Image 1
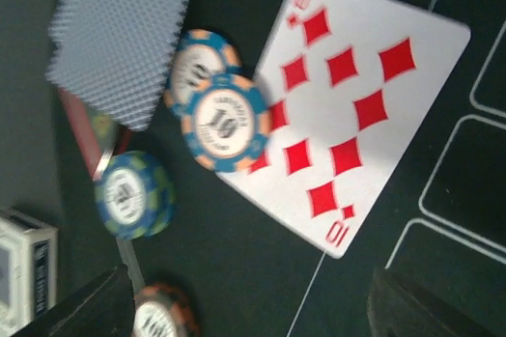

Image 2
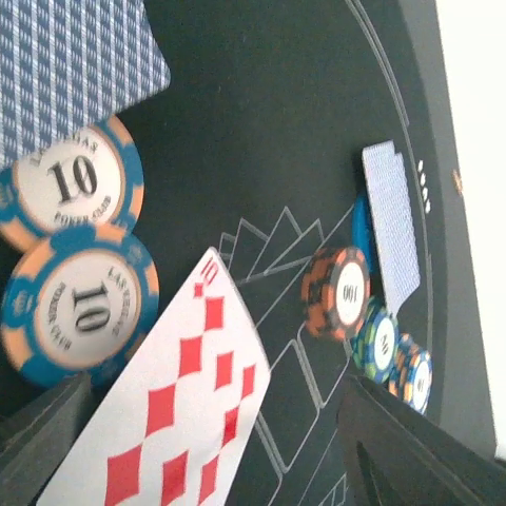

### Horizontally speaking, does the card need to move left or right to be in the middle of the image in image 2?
right

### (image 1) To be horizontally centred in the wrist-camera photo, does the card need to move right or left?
left

